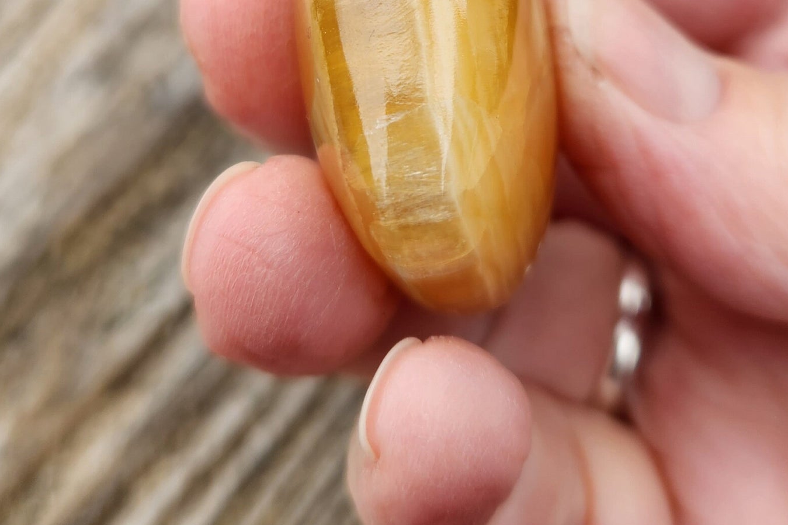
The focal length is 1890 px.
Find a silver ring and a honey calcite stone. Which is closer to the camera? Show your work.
Silver ring: pixel (627, 339), depth ≈ 18.7 cm
Honey calcite stone: pixel (426, 59), depth ≈ 16.1 cm
Compare the depths: 16.1 < 18.7
Closer to the camera: honey calcite stone
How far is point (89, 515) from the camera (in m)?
0.175
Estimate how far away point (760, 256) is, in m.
0.167
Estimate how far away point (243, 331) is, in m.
0.161
